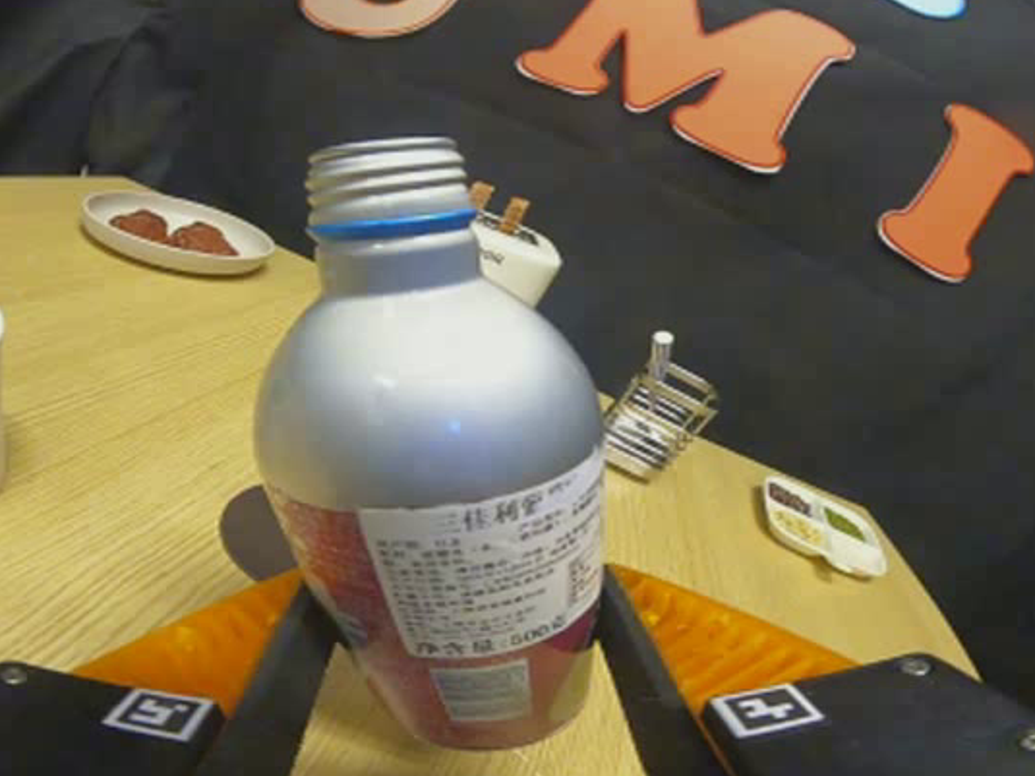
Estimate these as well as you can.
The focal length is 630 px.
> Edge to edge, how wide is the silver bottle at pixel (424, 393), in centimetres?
For the silver bottle at pixel (424, 393), the width is 5.9 centimetres.
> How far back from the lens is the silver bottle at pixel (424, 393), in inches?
The silver bottle at pixel (424, 393) has a depth from the camera of 3.8 inches.
